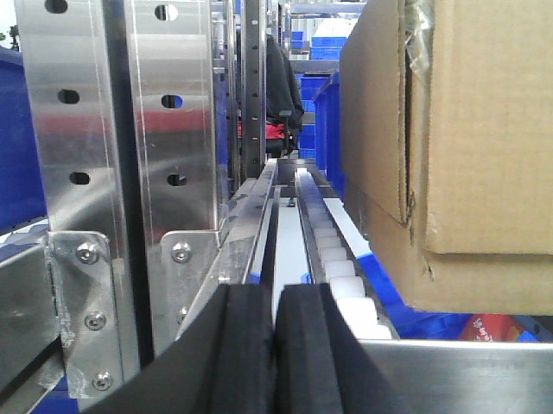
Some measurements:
Kindly provide the distance between the steel shelf post located at (130, 128) and the spot at (484, 308). I need it in inches.
9.4 inches
Find out if the steel shelf post located at (130, 128) is farther than 4.4 inches from the camera
(Y/N)
Y
Tell me the distance between the camera and the spot at (390, 93). I need it in inches.
10.7 inches
Can you estimate how far the spot at (390, 93) is from the spot at (459, 163) (inches)?
2.9 inches
Out of the spot at (178, 385) and the spot at (104, 28), which one is the farther away?
the spot at (104, 28)
